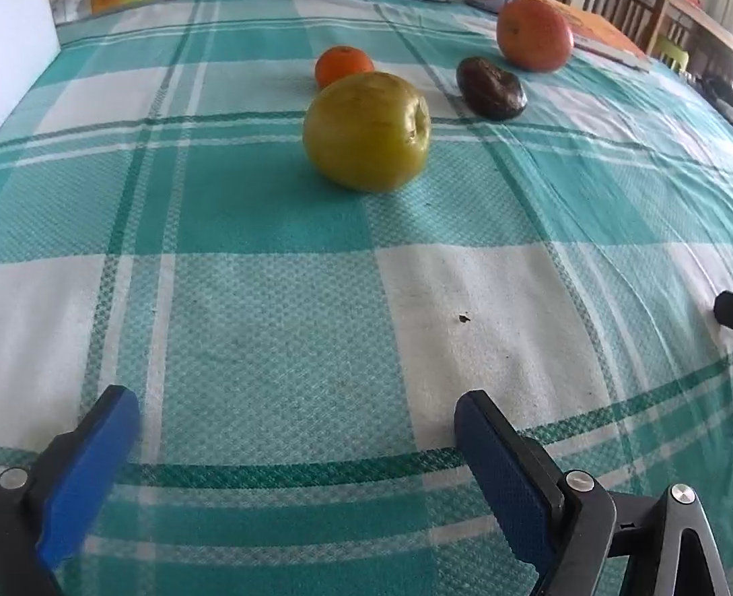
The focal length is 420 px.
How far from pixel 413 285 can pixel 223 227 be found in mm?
74

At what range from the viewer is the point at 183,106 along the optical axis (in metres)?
0.196

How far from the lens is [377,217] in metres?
0.164

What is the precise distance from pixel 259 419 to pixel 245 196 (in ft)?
0.305

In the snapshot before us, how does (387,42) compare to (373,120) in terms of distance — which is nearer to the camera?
(373,120)

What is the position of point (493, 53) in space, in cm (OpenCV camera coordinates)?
(12.2, -21.3, 31.4)

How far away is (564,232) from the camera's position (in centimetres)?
18.1

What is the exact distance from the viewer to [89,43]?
249 millimetres

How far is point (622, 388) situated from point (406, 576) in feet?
0.342

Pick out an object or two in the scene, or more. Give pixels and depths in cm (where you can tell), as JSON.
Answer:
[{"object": "green apple", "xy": [367, 131], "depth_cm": 13.9}, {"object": "small tangerine", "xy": [342, 66]}, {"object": "dark mangosteen", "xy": [491, 87], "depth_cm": 21.5}, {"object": "teal checked tablecloth", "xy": [272, 303], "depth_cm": 13.5}, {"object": "large orange-red fruit", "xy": [532, 33], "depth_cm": 26.6}]

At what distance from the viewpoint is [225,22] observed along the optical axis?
285 mm

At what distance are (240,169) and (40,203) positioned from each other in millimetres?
97

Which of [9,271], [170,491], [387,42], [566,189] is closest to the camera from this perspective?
[170,491]

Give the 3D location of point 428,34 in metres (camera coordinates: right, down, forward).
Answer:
(0.065, -0.230, 0.314)

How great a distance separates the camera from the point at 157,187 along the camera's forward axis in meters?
0.156

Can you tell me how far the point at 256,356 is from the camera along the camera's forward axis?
12.3 centimetres

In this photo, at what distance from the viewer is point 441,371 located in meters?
0.130

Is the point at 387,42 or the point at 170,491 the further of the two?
the point at 387,42
